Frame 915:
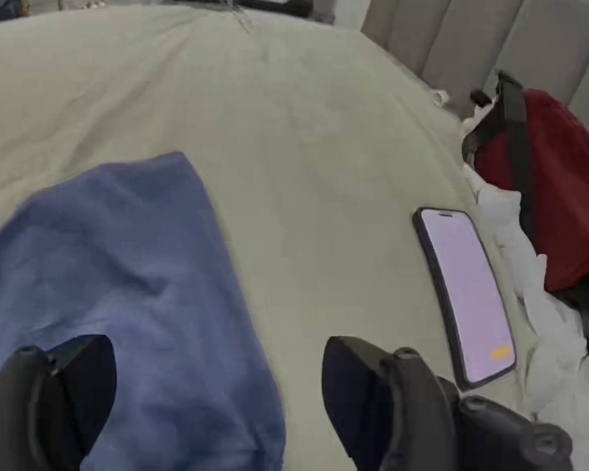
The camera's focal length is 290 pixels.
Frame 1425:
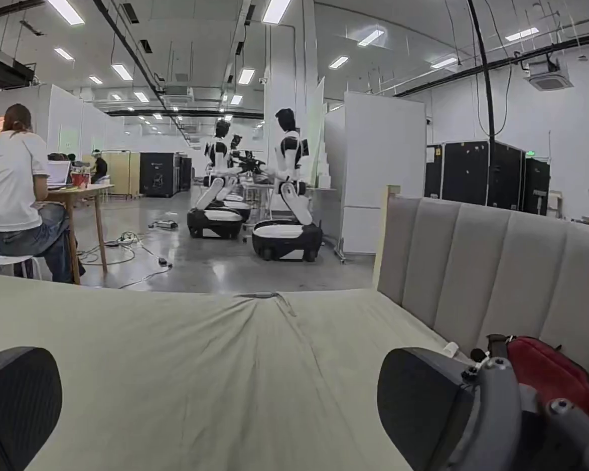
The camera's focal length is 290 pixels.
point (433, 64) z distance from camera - 666 cm
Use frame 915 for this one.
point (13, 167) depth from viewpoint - 15 cm
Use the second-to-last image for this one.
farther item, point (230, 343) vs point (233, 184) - point (233, 184)
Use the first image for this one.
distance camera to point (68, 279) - 13 cm
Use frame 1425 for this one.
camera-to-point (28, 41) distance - 356 cm
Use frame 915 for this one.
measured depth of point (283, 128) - 28 cm
